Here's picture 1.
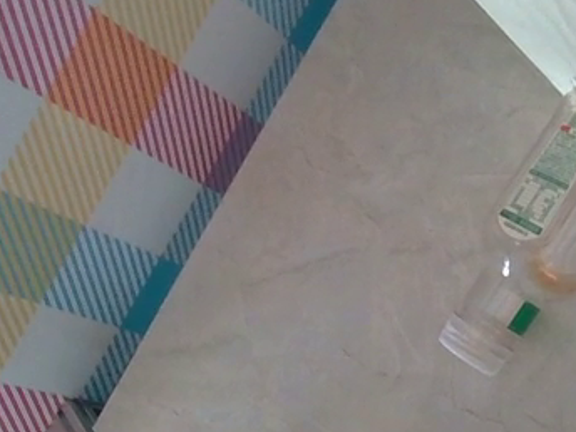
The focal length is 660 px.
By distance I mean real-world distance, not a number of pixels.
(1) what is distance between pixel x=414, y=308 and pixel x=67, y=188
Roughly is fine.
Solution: 14 in.
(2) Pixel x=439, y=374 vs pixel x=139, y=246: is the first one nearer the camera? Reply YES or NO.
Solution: YES.
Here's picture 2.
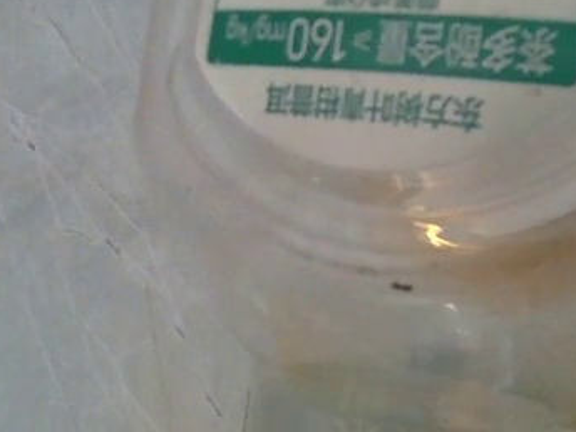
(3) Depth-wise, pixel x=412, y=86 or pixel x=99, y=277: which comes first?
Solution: Pixel x=412, y=86.
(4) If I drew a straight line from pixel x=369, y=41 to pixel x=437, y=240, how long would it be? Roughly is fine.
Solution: 1 in.
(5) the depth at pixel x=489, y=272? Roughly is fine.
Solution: 3 in.
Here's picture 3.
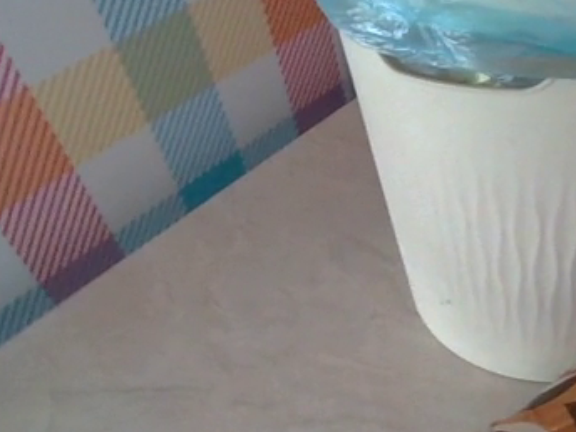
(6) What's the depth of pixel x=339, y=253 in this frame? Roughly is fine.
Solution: 23 in.
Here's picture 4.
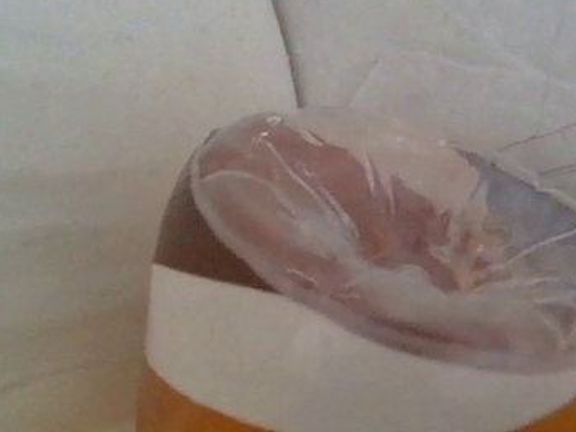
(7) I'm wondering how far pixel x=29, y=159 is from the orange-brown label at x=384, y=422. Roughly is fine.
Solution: 2 in.
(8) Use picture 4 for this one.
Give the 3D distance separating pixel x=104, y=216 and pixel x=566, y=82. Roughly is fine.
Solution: 3 in.
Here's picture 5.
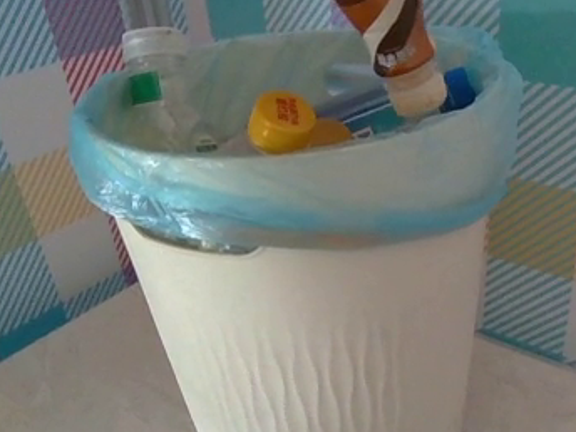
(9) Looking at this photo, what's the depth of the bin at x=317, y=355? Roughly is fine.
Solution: 15 in.
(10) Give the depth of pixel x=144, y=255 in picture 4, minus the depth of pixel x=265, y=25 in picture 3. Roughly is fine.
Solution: -26 in.
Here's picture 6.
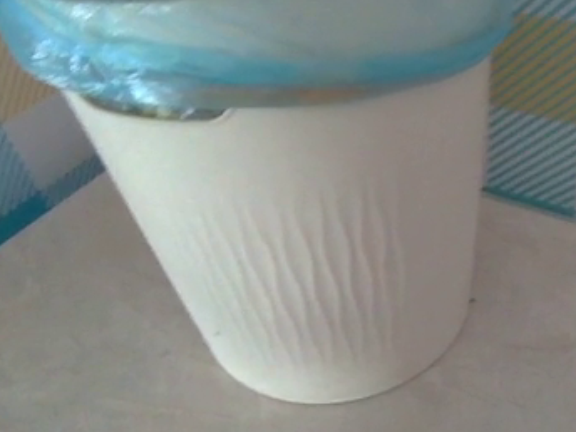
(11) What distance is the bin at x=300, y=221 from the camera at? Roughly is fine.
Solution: 13 in.
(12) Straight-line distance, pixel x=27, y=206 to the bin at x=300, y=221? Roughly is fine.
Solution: 21 in.
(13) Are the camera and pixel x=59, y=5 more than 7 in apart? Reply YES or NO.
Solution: YES.
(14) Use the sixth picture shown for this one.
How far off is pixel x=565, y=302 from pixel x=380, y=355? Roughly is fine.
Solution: 7 in.
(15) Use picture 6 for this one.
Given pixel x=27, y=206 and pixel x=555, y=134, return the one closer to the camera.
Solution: Pixel x=555, y=134.
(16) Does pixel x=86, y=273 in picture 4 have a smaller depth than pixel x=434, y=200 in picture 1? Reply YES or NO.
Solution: YES.
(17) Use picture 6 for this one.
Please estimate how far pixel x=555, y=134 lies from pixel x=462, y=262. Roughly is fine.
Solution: 8 in.
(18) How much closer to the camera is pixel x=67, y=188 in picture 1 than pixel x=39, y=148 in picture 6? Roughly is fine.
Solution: 5 in.
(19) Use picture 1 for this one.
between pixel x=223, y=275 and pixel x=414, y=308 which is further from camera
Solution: Pixel x=223, y=275.
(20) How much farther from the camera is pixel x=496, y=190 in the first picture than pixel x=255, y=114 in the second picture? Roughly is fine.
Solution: 14 in.
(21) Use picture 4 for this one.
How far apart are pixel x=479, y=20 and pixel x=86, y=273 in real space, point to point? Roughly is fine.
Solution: 3 in.
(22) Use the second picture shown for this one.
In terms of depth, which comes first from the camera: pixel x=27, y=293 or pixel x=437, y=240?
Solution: Pixel x=437, y=240.
